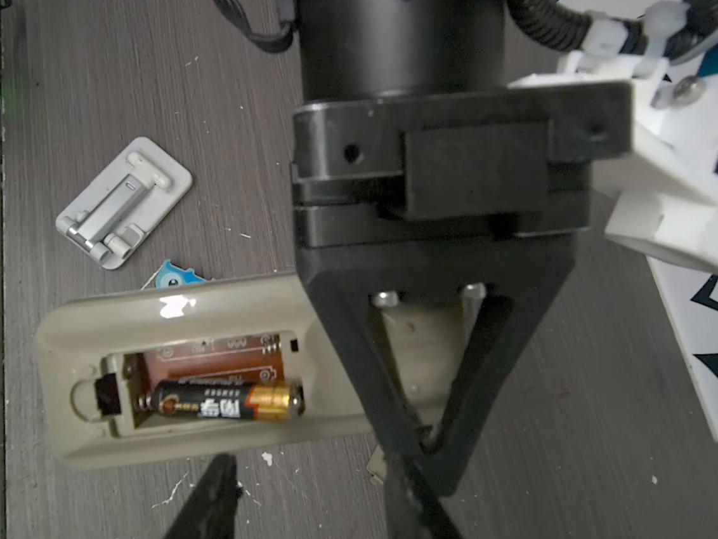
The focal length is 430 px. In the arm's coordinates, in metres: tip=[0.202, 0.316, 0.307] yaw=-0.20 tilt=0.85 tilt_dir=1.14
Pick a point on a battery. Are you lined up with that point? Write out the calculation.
Battery: pixel (209, 399)
Going straight down, the gripper lands at: (281, 455)
Offset right in the image ≈ -0.022 m
Offset up in the image ≈ 0.015 m
Image right, in the arm's axes = (cos(yaw), sin(yaw)) = (cos(-0.20), sin(-0.20)) = (0.980, -0.199)
Image up, in the arm's axes = (-sin(yaw), cos(yaw)) = (0.199, 0.980)
Move = offset right × image right + offset up × image up = -0.022 × (0.980, -0.199) + 0.015 × (0.199, 0.980) = (-0.019, 0.019) m
Target = tip + move = (0.202, 0.316) + (-0.019, 0.019) = (0.183, 0.335) m
Distance to move = √((-0.019)² + 0.019²) = 0.027 m
Lined up (within 0.02 m)? 0.027 ≥ 0.02, so no
